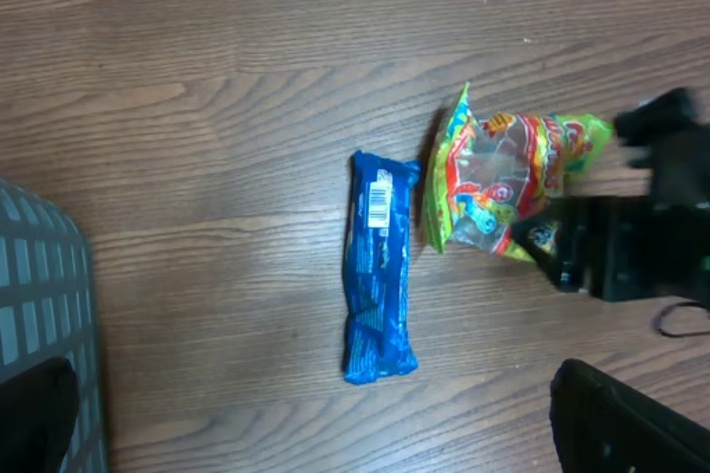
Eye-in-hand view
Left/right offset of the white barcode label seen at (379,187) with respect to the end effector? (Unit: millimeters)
58 to the right
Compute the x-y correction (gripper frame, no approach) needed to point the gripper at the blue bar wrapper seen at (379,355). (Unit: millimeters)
58 to the right / 186 down
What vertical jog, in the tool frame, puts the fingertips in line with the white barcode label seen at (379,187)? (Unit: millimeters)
63 down
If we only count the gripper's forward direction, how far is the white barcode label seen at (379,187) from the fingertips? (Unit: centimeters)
27.5
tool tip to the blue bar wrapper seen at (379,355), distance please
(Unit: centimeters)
28.8
